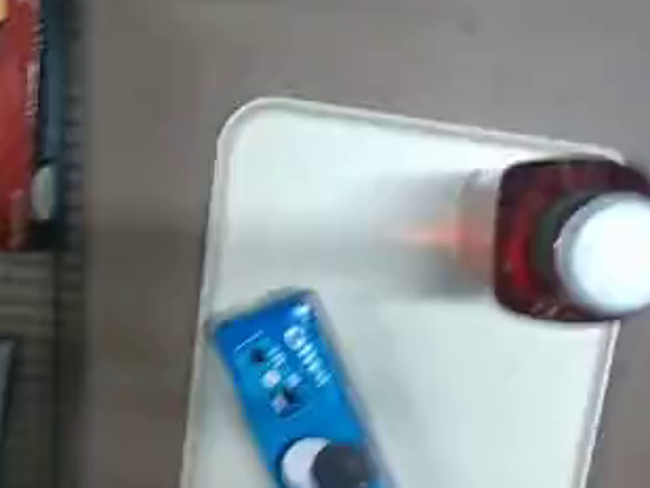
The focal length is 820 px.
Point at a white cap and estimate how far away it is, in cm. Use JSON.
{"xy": [617, 249], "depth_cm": 27.5}
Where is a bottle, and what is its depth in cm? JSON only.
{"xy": [571, 236], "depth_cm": 28.0}
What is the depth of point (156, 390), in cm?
54.3
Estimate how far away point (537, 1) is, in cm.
49.2
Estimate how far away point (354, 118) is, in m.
0.505
